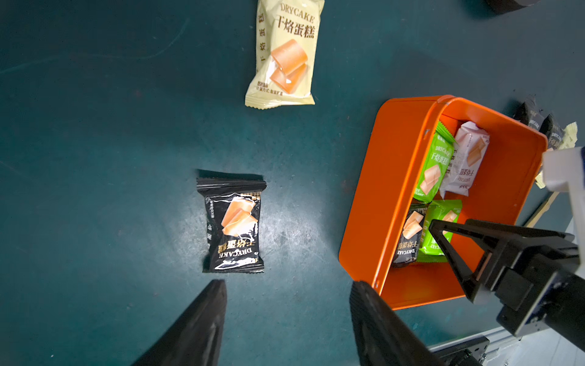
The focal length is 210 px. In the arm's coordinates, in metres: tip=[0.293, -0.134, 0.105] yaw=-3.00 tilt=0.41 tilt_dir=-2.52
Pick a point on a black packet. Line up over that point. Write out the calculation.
Black packet: pixel (232, 196)
Spot straight below the gripper: (255, 218)
Gap right in the image ≈ -0.015 m
Gap up in the image ≈ 0.020 m
Image right, in the arm's axes = (cos(yaw), sin(yaw)) = (cos(-3.00), sin(-3.00)) = (-0.990, -0.141)
Image up, in the arm's axes = (-sin(yaw), cos(yaw)) = (0.141, -0.990)
Move = gap right × image right + gap up × image up = -0.015 × (-0.990, -0.141) + 0.020 × (0.141, -0.990) = (0.018, -0.018) m
Goal = tip + move = (0.293, -0.134) + (0.018, -0.018) = (0.311, -0.152) m
Distance to move = √(0.018² + (-0.018)²) = 0.025 m
Lined up to begin with (within 0.02 m)? 0.025 ≥ 0.02, so no
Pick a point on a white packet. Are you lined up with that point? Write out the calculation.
White packet: pixel (472, 139)
Spot straight below the gripper: (255, 218)
Gap right in the image ≈ 0.246 m
Gap up in the image ≈ 0.049 m
Image right, in the arm's axes = (cos(yaw), sin(yaw)) = (cos(-3.00), sin(-3.00)) = (-0.990, -0.141)
Image up, in the arm's axes = (-sin(yaw), cos(yaw)) = (0.141, -0.990)
Move = gap right × image right + gap up × image up = 0.246 × (-0.990, -0.141) + 0.049 × (0.141, -0.990) = (-0.237, -0.083) m
Goal = tip + move = (0.293, -0.134) + (-0.237, -0.083) = (0.056, -0.217) m
Distance to move = √((-0.237)² + (-0.083)²) = 0.251 m
Lined up (within 0.02 m)? 0.251 ≥ 0.02, so no
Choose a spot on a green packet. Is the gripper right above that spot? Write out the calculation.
Green packet: pixel (437, 160)
Spot straight below the gripper: (255, 218)
Gap right in the image ≈ 0.200 m
Gap up in the image ≈ 0.029 m
Image right, in the arm's axes = (cos(yaw), sin(yaw)) = (cos(-3.00), sin(-3.00)) = (-0.990, -0.141)
Image up, in the arm's axes = (-sin(yaw), cos(yaw)) = (0.141, -0.990)
Move = gap right × image right + gap up × image up = 0.200 × (-0.990, -0.141) + 0.029 × (0.141, -0.990) = (-0.194, -0.057) m
Goal = tip + move = (0.293, -0.134) + (-0.194, -0.057) = (0.099, -0.191) m
Distance to move = √((-0.194)² + (-0.057)²) = 0.202 m
Lined up (within 0.02 m)? 0.202 ≥ 0.02, so no
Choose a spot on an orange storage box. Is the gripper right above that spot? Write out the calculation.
Orange storage box: pixel (421, 284)
Spot straight below the gripper: (255, 218)
Gap right in the image ≈ 0.184 m
Gap up in the image ≈ -0.103 m
Image right, in the arm's axes = (cos(yaw), sin(yaw)) = (cos(-3.00), sin(-3.00)) = (-0.990, -0.141)
Image up, in the arm's axes = (-sin(yaw), cos(yaw)) = (0.141, -0.990)
Move = gap right × image right + gap up × image up = 0.184 × (-0.990, -0.141) + (-0.103) × (0.141, -0.990) = (-0.197, 0.076) m
Goal = tip + move = (0.293, -0.134) + (-0.197, 0.076) = (0.096, -0.058) m
Distance to move = √((-0.197)² + 0.076²) = 0.211 m
Lined up (within 0.02 m)? 0.211 ≥ 0.02, so no
